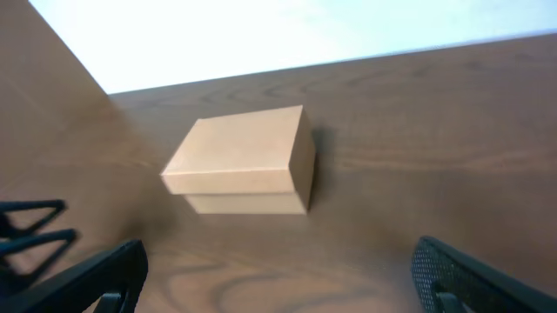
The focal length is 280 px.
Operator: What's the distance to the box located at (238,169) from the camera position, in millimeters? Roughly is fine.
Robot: ~364 millimeters.
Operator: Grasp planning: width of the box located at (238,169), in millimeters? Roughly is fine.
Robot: ~219 millimeters.
